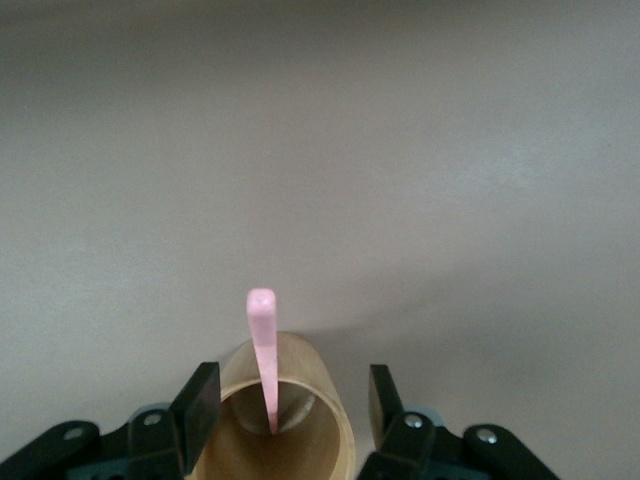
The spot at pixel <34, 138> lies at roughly 30.3 cm from the camera.
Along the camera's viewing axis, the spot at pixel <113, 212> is 30.5 cm out.
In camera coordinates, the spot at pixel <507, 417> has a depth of 32.4 cm.
